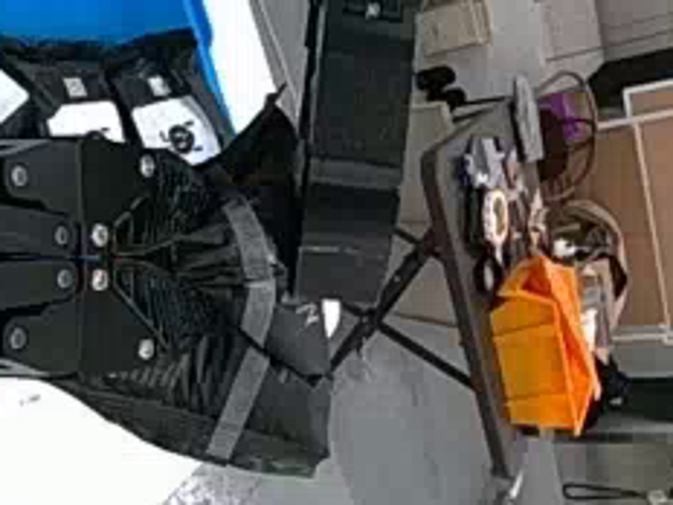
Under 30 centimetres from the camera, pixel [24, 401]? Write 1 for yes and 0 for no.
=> 0
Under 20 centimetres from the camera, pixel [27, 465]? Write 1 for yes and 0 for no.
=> 0
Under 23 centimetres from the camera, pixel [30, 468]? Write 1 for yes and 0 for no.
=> 0
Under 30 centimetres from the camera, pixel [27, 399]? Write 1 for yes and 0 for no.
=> 0
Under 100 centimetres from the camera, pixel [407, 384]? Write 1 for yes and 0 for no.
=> 0
